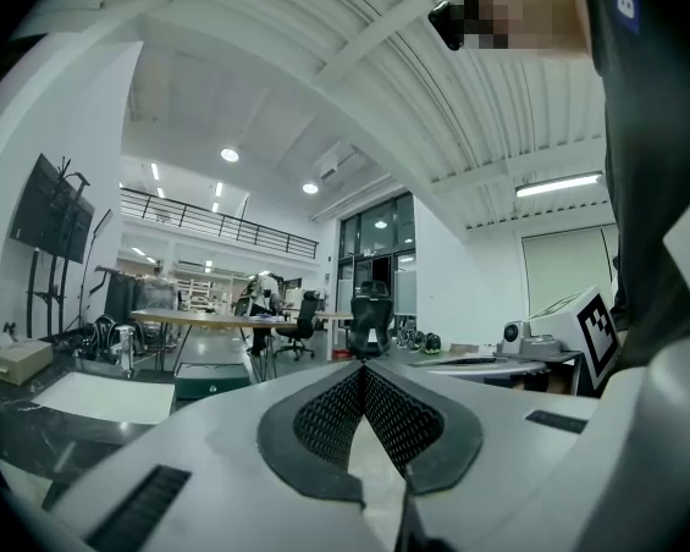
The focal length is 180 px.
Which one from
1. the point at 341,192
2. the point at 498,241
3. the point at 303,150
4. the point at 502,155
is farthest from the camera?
the point at 341,192

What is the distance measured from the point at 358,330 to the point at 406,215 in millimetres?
4285

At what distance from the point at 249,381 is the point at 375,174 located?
243.32 inches

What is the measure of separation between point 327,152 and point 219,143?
11.546 ft

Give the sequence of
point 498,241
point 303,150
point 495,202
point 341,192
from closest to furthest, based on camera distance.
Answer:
point 495,202 < point 498,241 < point 303,150 < point 341,192

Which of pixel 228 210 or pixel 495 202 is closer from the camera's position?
pixel 495 202

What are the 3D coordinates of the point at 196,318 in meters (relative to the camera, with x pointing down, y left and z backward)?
(0.252, 0.887, -0.934)

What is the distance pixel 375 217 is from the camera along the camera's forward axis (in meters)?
6.191

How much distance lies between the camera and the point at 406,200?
208.11 inches

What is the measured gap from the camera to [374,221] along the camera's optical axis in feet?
20.326

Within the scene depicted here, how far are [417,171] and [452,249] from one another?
8.404 ft

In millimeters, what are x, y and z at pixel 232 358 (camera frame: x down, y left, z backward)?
(1301, 1786, -2573)

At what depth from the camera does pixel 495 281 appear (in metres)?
2.999

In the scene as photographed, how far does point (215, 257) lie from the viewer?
221.88 inches

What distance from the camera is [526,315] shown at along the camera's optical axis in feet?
7.989

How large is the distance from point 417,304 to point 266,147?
631.9 cm

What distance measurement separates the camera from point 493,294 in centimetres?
298.5

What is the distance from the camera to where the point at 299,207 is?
7.479 metres

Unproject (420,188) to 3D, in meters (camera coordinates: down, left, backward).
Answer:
(-1.086, -0.926, -2.028)

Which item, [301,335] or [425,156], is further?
[301,335]

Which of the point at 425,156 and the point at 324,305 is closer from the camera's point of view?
the point at 425,156

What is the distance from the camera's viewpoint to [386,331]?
85.42 inches

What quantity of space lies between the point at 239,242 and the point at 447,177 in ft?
19.492
